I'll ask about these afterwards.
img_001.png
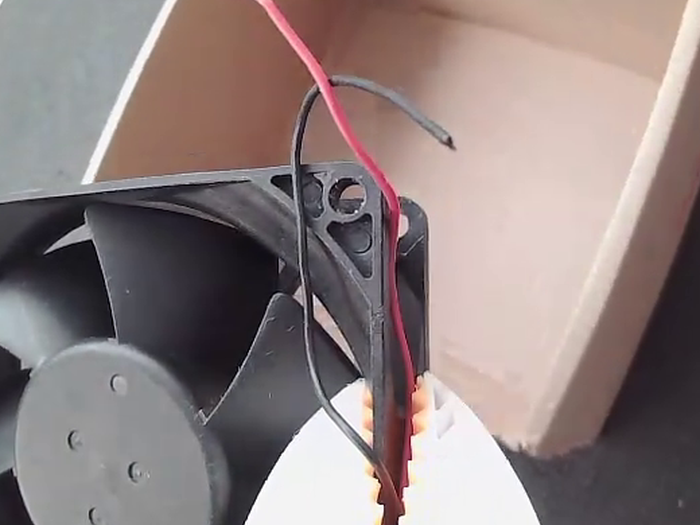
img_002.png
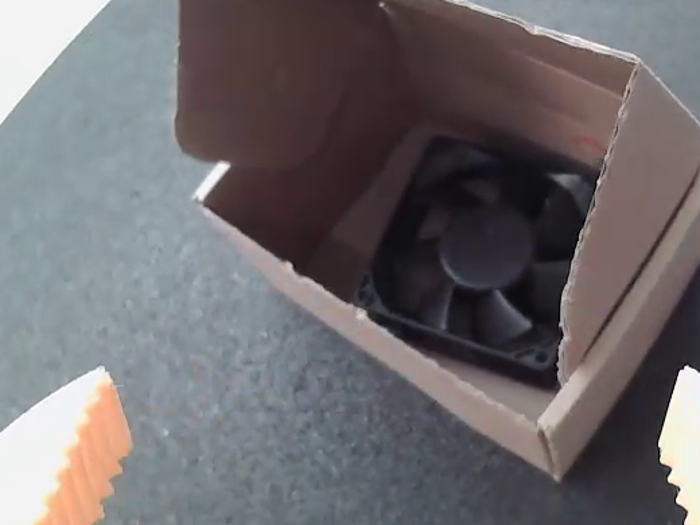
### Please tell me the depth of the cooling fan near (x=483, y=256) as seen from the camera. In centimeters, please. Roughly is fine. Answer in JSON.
{"result_cm": 32}

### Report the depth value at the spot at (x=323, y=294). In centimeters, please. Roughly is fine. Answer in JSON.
{"result_cm": 27}

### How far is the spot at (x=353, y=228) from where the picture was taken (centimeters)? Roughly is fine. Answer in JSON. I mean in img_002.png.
{"result_cm": 37}

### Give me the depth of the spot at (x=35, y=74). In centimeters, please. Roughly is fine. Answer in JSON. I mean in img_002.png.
{"result_cm": 55}

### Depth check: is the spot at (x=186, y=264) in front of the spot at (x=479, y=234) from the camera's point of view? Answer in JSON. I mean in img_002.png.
{"result": false}

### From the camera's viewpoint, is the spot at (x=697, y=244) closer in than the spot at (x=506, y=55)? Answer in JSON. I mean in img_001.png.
{"result": true}

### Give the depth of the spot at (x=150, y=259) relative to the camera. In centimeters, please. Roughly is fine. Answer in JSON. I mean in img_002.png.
{"result_cm": 41}

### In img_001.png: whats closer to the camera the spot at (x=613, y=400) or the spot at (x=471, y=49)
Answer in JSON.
{"result": "spot at (x=613, y=400)"}

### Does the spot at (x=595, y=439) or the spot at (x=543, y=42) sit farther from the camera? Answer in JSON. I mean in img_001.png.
{"result": "spot at (x=543, y=42)"}

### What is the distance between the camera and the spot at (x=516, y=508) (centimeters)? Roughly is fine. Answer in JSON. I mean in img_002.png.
{"result_cm": 29}

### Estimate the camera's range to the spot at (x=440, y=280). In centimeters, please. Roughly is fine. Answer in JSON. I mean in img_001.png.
{"result_cm": 27}

